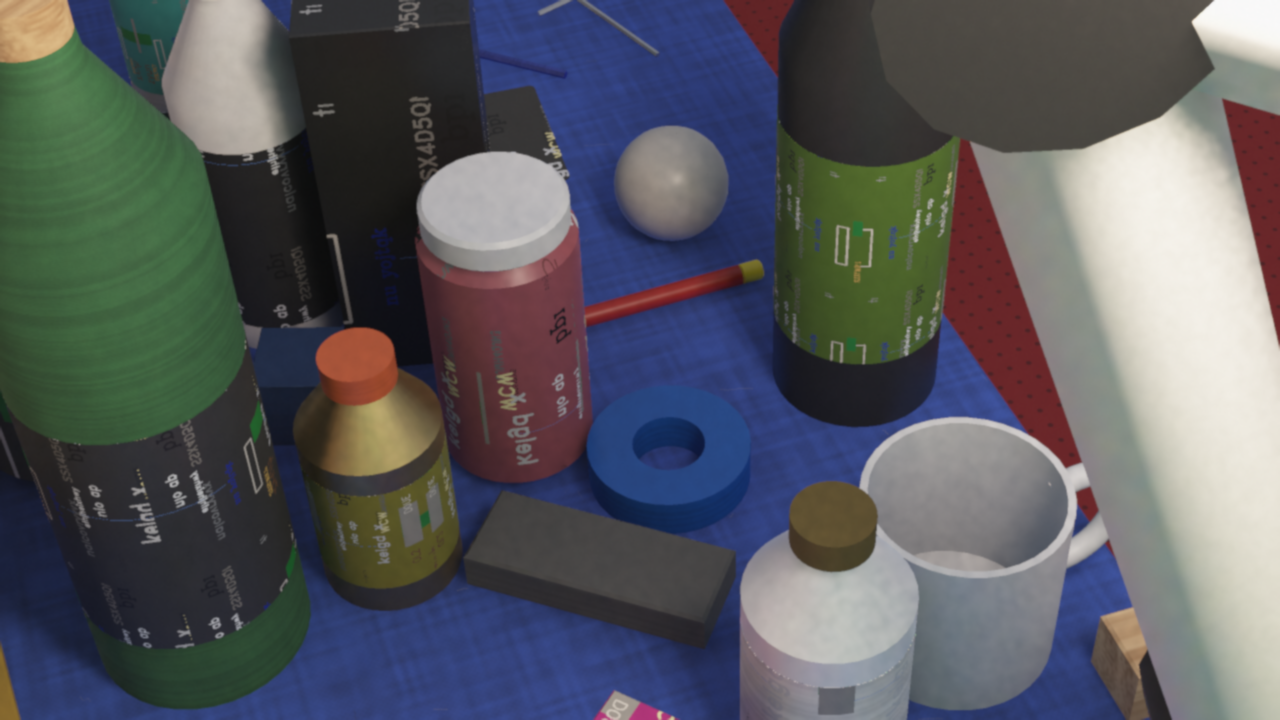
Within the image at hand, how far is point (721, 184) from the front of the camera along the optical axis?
95.0 cm

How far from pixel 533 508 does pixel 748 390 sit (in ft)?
0.428

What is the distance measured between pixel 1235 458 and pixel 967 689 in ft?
1.037

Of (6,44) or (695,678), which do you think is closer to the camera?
(6,44)

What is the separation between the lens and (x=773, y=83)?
106.8 cm

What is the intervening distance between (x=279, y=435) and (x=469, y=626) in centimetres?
14.0

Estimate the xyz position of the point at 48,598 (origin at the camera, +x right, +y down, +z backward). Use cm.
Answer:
(-25.1, 10.1, -82.4)

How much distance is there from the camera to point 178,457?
0.686 m

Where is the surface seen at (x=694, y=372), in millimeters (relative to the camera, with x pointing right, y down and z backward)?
(25, 6, -909)

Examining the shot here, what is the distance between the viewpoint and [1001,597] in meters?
0.720

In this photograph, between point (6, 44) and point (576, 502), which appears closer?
point (6, 44)

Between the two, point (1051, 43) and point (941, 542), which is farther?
point (941, 542)

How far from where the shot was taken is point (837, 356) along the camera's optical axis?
0.851 m

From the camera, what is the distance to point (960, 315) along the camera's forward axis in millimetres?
1992

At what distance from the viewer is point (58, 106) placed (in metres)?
0.605

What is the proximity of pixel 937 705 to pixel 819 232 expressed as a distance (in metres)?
0.198

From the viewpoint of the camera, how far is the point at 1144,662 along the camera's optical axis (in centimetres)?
61.4
